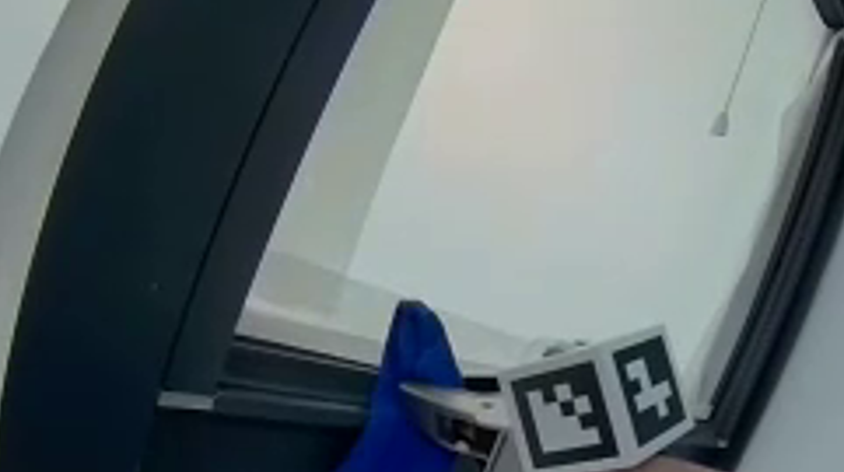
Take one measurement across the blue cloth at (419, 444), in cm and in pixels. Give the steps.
Real size ≈ 6.7 cm
Edge pixels: (368, 426), (454, 457)
Size in the image = sqrt((454 - 368)^2 + (457 - 426)^2) = 91 px
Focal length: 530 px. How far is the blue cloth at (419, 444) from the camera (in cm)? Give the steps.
Distance = focal length * real size / size in the image = 530 * 6.7 / 91 = 39.0 cm
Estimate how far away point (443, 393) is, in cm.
36.1
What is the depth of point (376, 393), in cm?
38.5
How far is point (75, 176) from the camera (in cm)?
19.7
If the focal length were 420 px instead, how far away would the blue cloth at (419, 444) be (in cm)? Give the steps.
Distance = focal length * real size / size in the image = 420 * 6.7 / 91 = 30.9 cm
